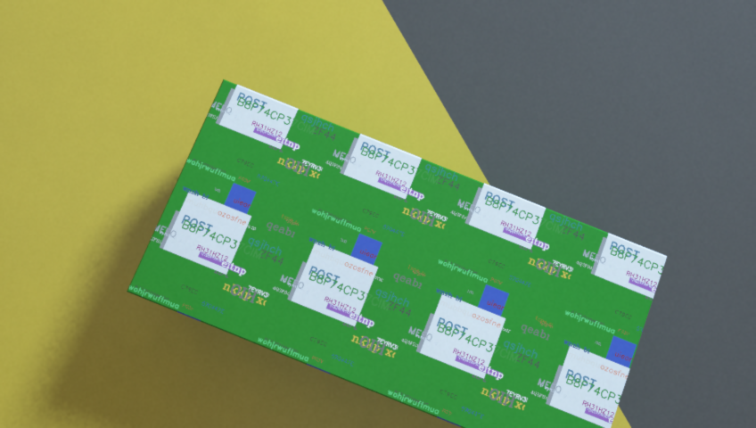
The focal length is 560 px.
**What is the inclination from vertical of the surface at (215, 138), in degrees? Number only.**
90

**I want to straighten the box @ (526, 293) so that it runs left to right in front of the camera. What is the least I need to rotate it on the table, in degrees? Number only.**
22

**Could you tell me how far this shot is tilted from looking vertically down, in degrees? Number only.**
7

